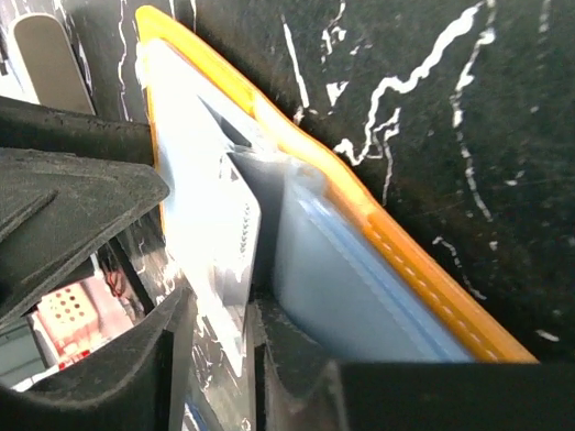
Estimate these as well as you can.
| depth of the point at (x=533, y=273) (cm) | 7.4 |
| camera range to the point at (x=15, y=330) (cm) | 214.5 |
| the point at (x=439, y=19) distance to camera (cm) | 7.3 |
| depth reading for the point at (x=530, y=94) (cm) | 6.6 |
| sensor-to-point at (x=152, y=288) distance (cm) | 30.9 |
